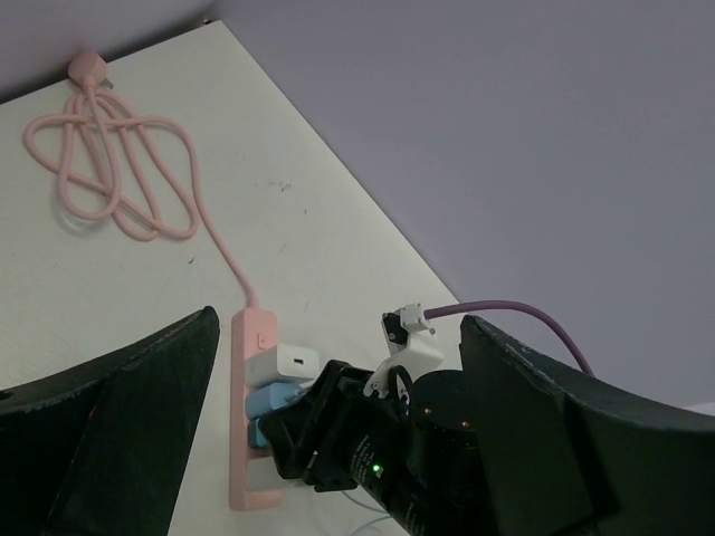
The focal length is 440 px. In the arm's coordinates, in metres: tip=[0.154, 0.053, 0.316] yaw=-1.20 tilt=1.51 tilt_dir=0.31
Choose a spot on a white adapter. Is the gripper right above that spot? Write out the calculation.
White adapter: at (286, 363)
Where the gripper would land: (44, 450)
Error right in the image ≈ 0.152 m
Error up in the image ≈ 0.095 m
Image right, in the arm's axes = (cos(yaw), sin(yaw)) = (cos(-1.20), sin(-1.20)) = (0.362, -0.932)
Image up, in the arm's axes = (-sin(yaw), cos(yaw)) = (0.932, 0.362)
Move = error right × image right + error up × image up = 0.152 × (0.362, -0.932) + 0.095 × (0.932, 0.362) = (0.144, -0.107) m
Target = tip + move = (0.154, 0.053) + (0.144, -0.107) = (0.298, -0.054) m
Distance to move = √(0.144² + (-0.107)²) = 0.179 m
Lined up (within 0.02 m)? 0.179 ≥ 0.02, so no
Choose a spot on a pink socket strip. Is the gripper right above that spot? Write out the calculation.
Pink socket strip: at (254, 334)
Where the gripper would land: (44, 450)
Error right in the image ≈ 0.146 m
Error up in the image ≈ 0.141 m
Image right, in the arm's axes = (cos(yaw), sin(yaw)) = (cos(-1.20), sin(-1.20)) = (0.362, -0.932)
Image up, in the arm's axes = (-sin(yaw), cos(yaw)) = (0.932, 0.362)
Move = error right × image right + error up × image up = 0.146 × (0.362, -0.932) + 0.141 × (0.932, 0.362) = (0.184, -0.085) m
Target = tip + move = (0.154, 0.053) + (0.184, -0.085) = (0.338, -0.032) m
Distance to move = √(0.184² + (-0.085)²) = 0.203 m
Lined up (within 0.02 m)? 0.203 ≥ 0.02, so no
